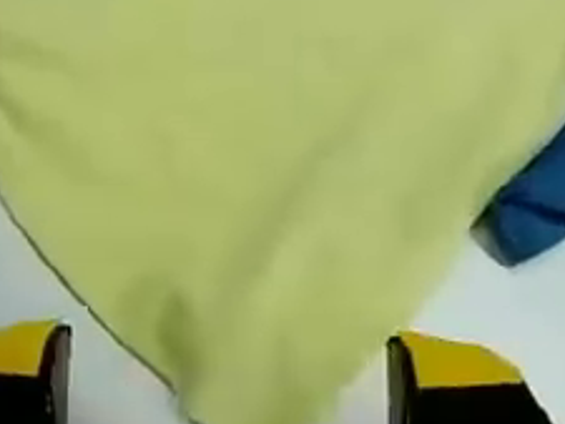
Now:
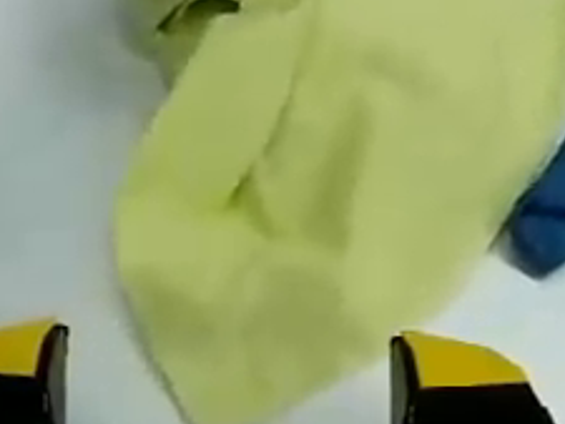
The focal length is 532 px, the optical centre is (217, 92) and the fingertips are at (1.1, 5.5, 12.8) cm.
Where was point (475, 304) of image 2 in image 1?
[456, 289]
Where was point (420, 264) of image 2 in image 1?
[404, 240]
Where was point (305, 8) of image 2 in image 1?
out of view
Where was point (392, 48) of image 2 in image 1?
[402, 28]
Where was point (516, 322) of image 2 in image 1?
[492, 310]
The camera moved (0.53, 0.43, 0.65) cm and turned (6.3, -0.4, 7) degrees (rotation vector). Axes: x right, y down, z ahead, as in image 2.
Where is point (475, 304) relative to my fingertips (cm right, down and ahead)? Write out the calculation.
In image 1: (456, 289)
Lens distortion: too large to triangulate
Depth ≈ 14.3 cm
Right of the camera ≈ 8.1 cm
Down from the camera ≈ 6.7 cm
Offset = (right, down, depth) - fingertips = (8.1, 6.7, 14.3) - (1.1, 5.5, 12.8) = (7.0, 1.2, 1.5) cm
Between the fingers? no
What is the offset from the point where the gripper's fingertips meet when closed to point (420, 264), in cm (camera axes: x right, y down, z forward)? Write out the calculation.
In image 1: (404, 240)
Lens distortion: too large to triangulate
Depth ≈ 15.4 cm
Right of the camera ≈ 6.5 cm
Down from the camera ≈ 5.5 cm
Offset = (right, down, depth) - fingertips = (6.5, 5.5, 15.4) - (1.1, 5.5, 12.8) = (5.4, 0.0, 2.6) cm
Between the fingers? no
